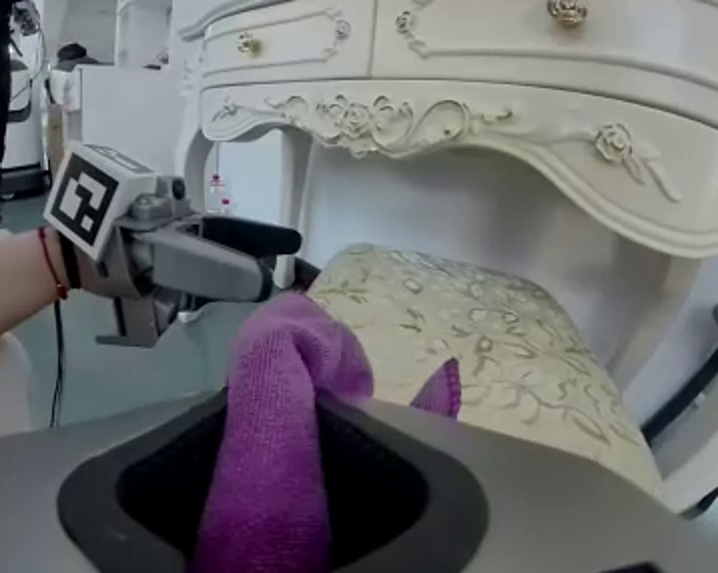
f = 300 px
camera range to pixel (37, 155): 53 in.
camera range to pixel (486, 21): 8 in.
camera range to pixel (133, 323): 8 in.
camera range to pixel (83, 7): 54 in.
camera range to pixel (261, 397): 3 in.
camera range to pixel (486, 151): 10 in.
